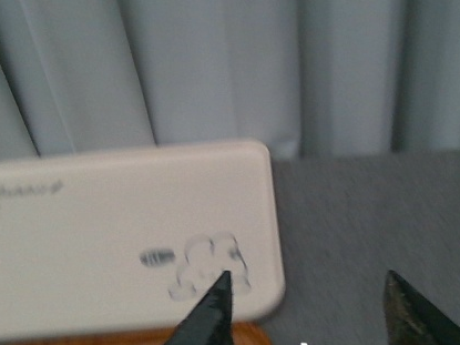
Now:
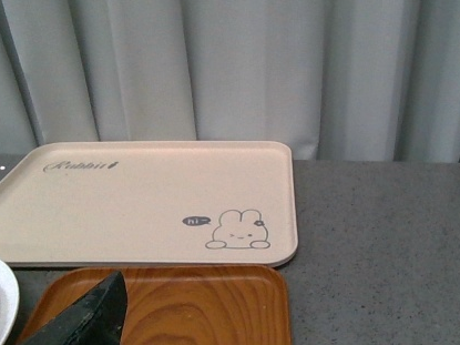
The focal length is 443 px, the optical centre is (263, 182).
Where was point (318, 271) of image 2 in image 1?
[313, 319]
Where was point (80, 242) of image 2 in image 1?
[11, 303]
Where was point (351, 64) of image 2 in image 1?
[333, 41]
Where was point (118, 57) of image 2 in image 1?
[41, 56]
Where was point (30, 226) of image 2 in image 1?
out of view
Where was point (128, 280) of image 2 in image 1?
out of view
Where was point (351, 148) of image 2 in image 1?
[340, 140]
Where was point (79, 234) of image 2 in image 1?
[10, 291]
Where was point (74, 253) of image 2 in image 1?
[3, 320]
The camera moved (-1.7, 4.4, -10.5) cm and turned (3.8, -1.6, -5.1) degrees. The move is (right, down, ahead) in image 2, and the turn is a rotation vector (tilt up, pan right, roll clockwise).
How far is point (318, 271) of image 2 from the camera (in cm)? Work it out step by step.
Same point in image 1: (313, 319)
Lens distortion: small
Without the rotation = (313, 319) rotated by (-3.8, 1.6, 5.1) degrees = (313, 357)
Shift in y = 357 - 271 = 86 px
Pixels from centre = 357 - 182 = 175 px
Depth = (focal length * move down - pixels from centre * move ahead) / shift = (443 * 4.4 - 175 * (-10.5)) / 86 = (1949.2 - (-1837.5)) / 86 = 3786.7 / 86 = 44.0 cm
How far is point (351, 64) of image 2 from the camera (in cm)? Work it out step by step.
Same point in image 1: (333, 41)
Lens distortion: small
Without the rotation = (333, 41) rotated by (-3.8, 1.6, 5.1) degrees = (355, 79)
Shift in y = 79 - 64 = 15 px
Pixels from centre = 79 - 182 = -103 px
Depth = (focal length * move down - pixels from centre * move ahead) / shift = (443 * 4.4 - (-103) * (-10.5)) / 15 = (1949.2 - 1081.5) / 15 = 867.7 / 15 = 57.8 cm
